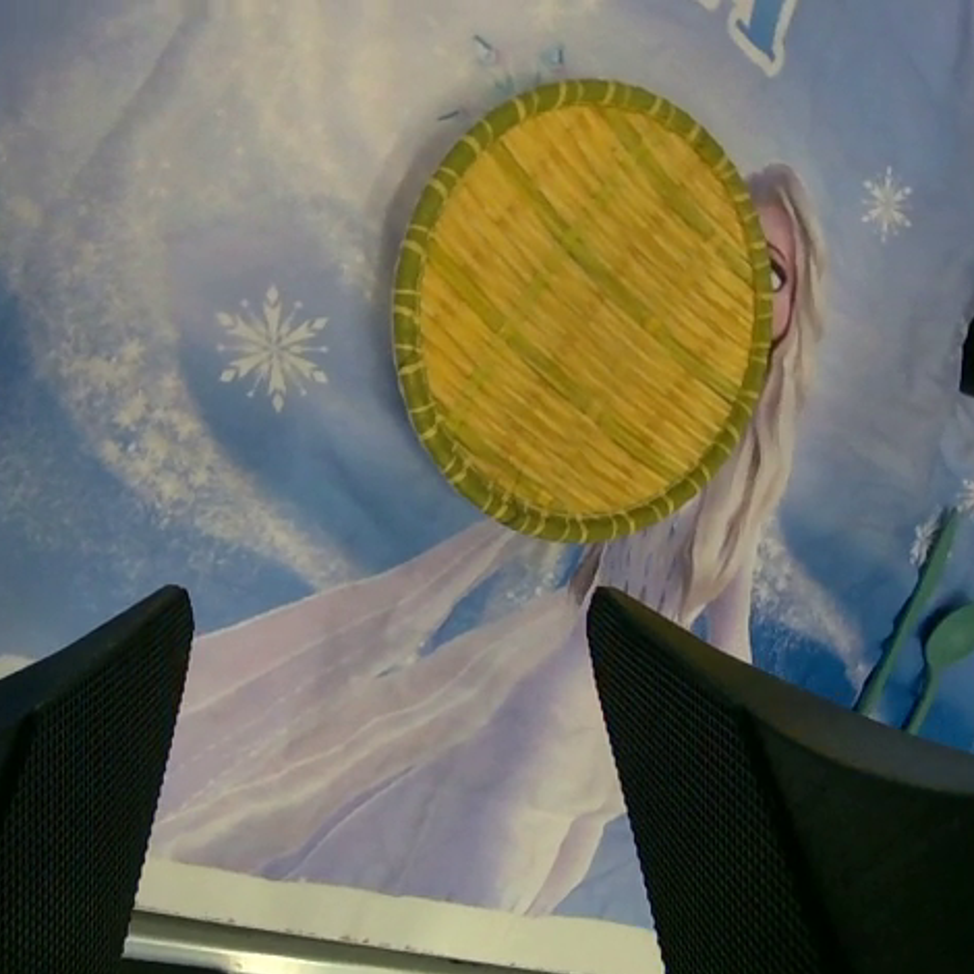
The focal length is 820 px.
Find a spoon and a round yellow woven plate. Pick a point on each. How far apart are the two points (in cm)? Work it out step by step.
Spoon: at (964, 631), depth: about 46.6 cm
Round yellow woven plate: at (585, 299), depth: about 33.1 cm
Offset in the image plane: about 29.6 cm
Depth offset = 46.6 - 33.1 = 13.5 cm
Straight-line distance = sqrt(offset in the image plane^2 + depth offset^2) = sqrt(29.6^2 + 13.5^2) = 32.5 cm
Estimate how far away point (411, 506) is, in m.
0.32
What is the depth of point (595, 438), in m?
0.34
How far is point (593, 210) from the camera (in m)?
0.32
